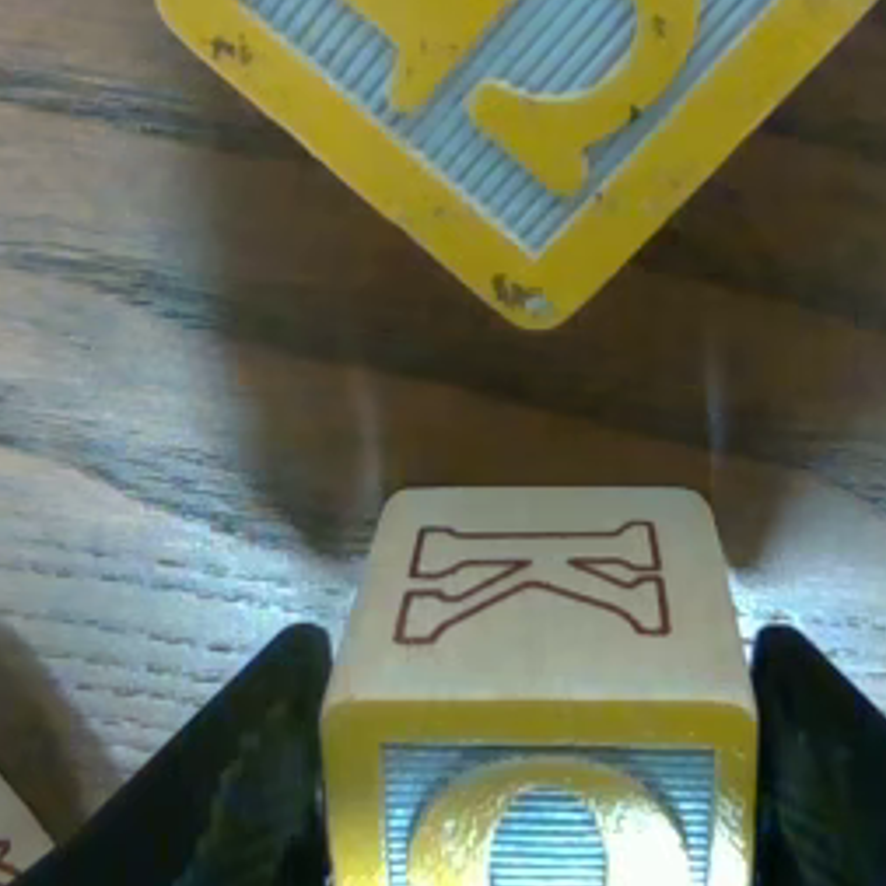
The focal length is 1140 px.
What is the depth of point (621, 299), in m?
0.10
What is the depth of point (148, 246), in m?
0.10
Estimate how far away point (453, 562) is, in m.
0.09
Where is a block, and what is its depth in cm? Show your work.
Location: (537, 702)
Endpoints: (327, 703), (751, 703)
Apparent size = 751 - 327 = 424 px
Real size: about 2.8 cm
Distance from the camera = focal length * real size / apparent size = 1140 * 2.8 / 424 = 7.5 cm
